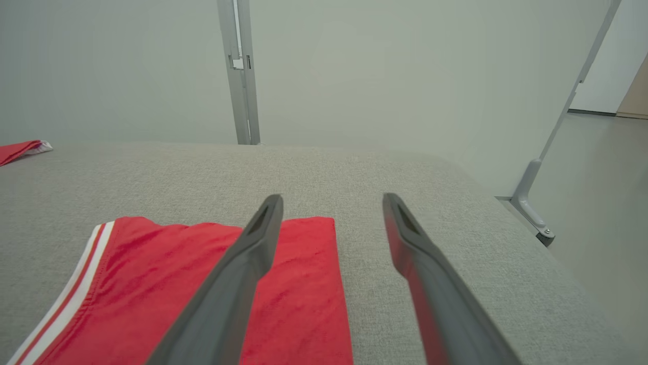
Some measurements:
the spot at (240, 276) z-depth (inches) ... 2.8
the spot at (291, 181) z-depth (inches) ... 14.7
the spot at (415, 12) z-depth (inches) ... 25.2
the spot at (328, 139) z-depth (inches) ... 32.2
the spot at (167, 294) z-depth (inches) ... 7.3
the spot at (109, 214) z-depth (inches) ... 11.3
